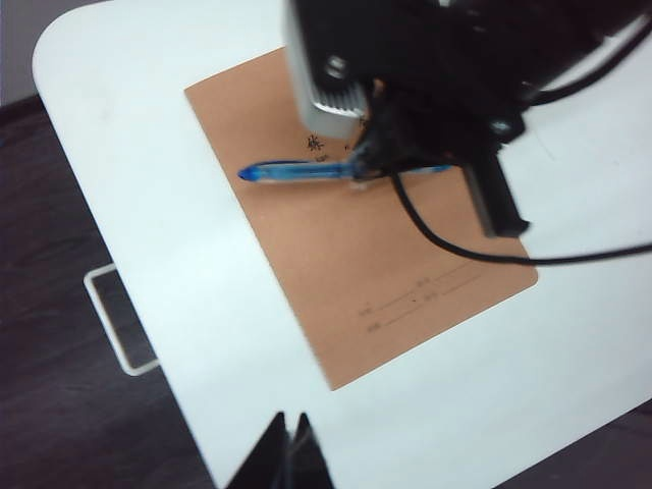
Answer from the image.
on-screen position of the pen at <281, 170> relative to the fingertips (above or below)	above
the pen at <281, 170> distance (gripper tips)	0.22 m
